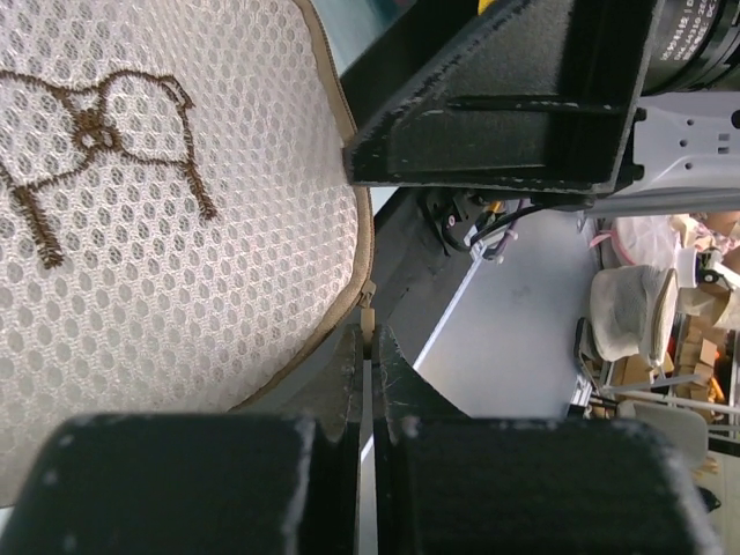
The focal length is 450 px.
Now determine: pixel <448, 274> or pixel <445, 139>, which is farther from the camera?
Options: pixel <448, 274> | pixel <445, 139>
pixel <448, 274>

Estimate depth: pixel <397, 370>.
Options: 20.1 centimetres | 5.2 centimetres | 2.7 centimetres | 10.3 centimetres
10.3 centimetres

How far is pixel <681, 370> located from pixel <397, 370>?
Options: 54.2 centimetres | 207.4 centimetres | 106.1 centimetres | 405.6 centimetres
405.6 centimetres

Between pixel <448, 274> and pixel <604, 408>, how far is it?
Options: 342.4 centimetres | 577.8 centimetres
342.4 centimetres

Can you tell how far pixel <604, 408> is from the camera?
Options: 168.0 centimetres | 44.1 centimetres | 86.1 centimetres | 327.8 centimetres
327.8 centimetres

